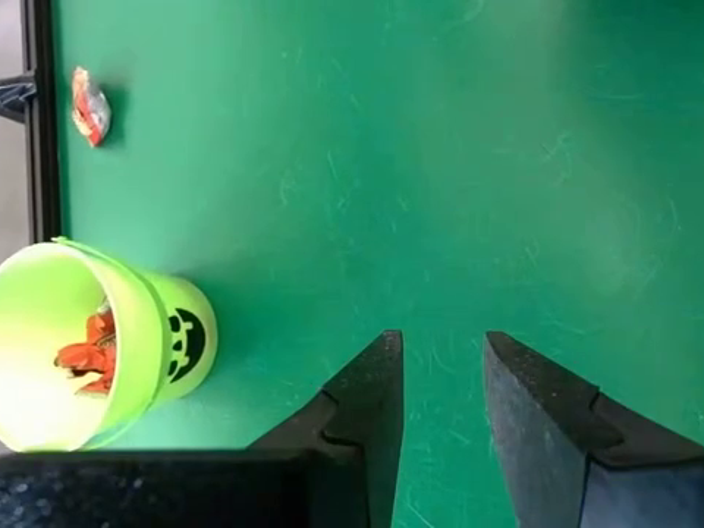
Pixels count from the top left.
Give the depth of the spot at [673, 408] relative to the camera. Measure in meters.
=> 0.285m
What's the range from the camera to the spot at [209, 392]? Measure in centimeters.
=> 43.2cm
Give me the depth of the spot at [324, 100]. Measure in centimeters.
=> 40.6cm
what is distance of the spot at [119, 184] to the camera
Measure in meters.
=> 0.491m
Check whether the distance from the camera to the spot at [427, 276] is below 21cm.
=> No
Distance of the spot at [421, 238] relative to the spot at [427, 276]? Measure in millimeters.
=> 30mm
